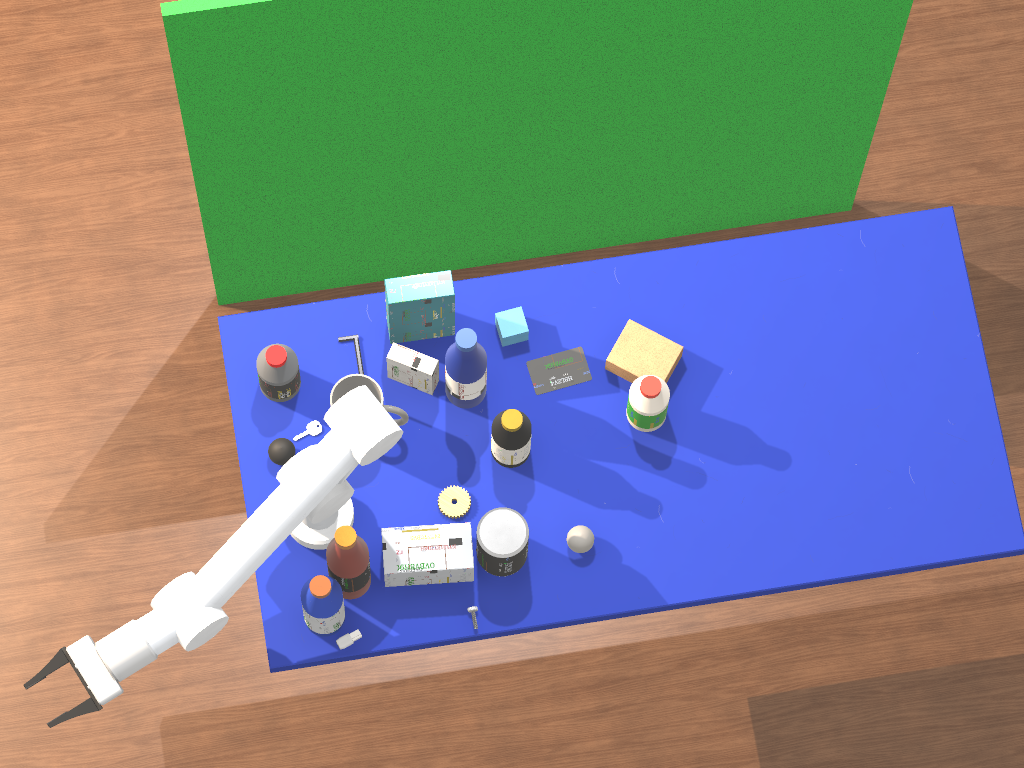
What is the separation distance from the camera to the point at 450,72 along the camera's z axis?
17.562 ft

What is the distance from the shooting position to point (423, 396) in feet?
16.942

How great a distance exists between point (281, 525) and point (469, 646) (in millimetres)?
1161

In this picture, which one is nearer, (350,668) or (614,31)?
(614,31)

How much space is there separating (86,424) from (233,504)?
0.293 metres

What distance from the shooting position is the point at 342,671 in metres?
5.964

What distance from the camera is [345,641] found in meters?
5.035

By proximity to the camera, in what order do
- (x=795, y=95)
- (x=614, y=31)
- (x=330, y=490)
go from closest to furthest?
(x=330, y=490), (x=614, y=31), (x=795, y=95)

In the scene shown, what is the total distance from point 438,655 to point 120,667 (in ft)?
3.795

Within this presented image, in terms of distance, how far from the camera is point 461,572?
502.7cm

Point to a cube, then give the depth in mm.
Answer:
[511,326], 5157 mm

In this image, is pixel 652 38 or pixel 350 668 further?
pixel 350 668

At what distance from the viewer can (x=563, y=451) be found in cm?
514.1

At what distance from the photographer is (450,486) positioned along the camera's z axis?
5112 mm

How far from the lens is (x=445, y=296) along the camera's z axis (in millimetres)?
5025

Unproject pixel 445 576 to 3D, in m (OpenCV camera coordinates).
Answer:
(-0.095, 0.275, 5.042)

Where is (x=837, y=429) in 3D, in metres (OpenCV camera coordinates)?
(0.475, 0.066, 5.157)

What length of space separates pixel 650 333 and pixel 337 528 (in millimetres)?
540
